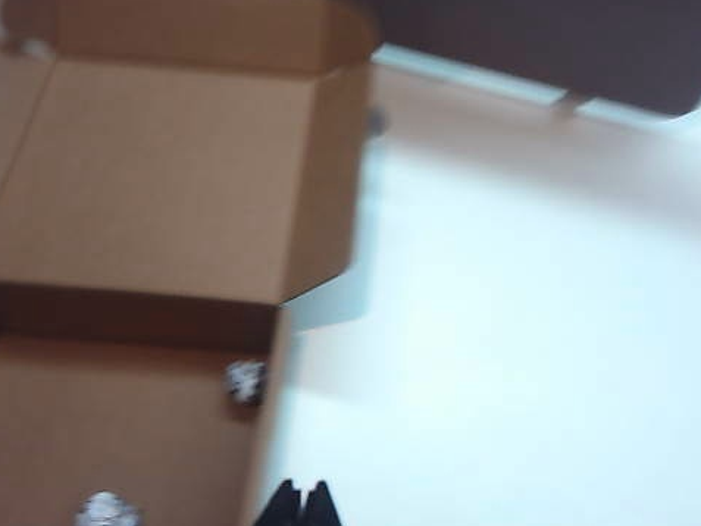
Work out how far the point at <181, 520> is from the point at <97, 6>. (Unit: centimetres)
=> 35.2
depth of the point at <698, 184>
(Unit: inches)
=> 22.1
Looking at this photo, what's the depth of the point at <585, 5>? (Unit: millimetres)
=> 510
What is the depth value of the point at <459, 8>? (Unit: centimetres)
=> 54.6
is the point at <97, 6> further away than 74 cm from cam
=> no
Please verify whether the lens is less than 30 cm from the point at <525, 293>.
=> no
